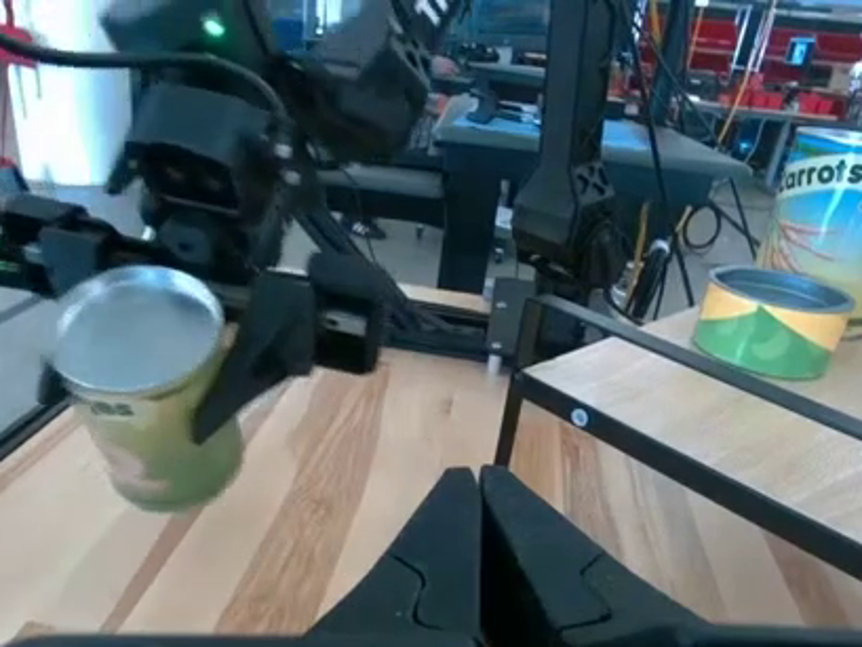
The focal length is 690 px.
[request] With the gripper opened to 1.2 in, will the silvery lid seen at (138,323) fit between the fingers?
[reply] no
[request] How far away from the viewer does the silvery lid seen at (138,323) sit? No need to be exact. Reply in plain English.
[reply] It's roughly 11 in from the lens.
